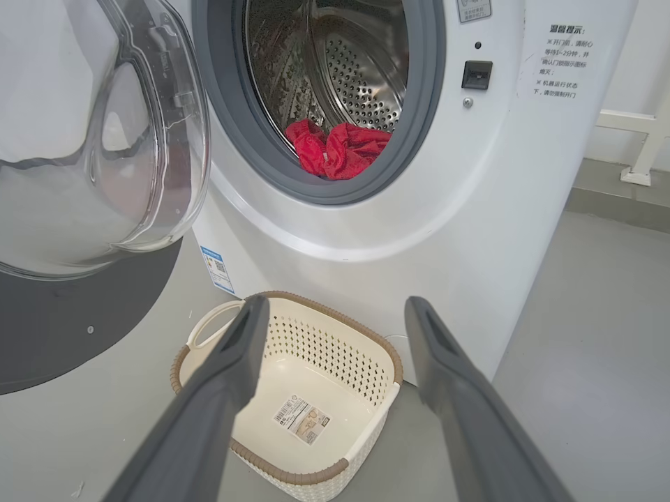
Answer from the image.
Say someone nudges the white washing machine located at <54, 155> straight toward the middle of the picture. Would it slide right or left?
Right.
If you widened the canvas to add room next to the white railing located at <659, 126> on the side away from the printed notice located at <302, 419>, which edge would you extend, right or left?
Right.
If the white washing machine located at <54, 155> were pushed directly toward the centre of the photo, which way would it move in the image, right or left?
Right.
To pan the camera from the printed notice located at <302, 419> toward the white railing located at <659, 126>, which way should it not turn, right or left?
Left.
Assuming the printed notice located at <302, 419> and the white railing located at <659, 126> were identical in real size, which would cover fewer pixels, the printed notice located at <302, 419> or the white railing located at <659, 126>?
The white railing.
